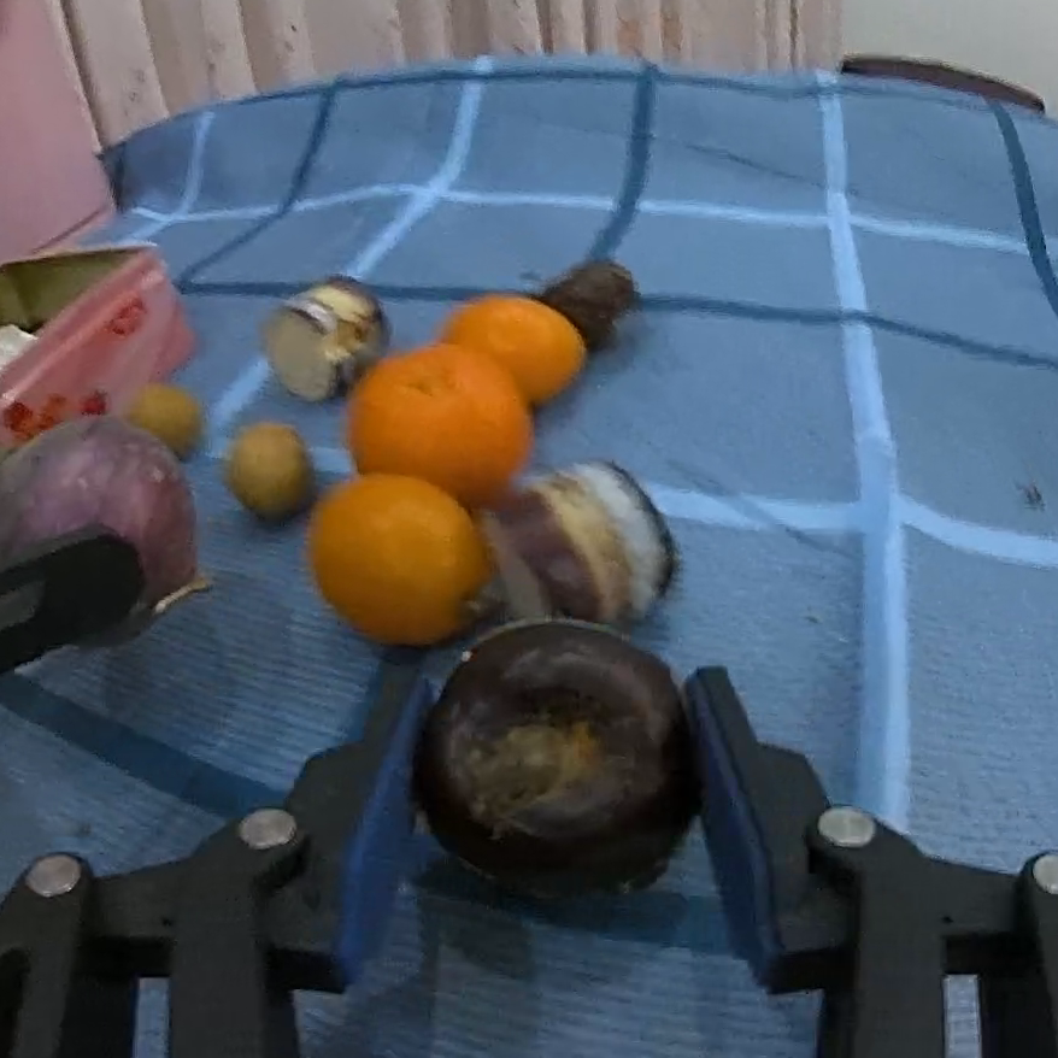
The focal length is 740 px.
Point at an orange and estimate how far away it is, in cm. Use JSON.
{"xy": [395, 551], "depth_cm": 14.6}
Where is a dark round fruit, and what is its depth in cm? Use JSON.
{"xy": [557, 780], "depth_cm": 9.7}
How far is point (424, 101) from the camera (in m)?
0.40
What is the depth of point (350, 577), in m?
0.15
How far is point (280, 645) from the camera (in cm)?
16.5
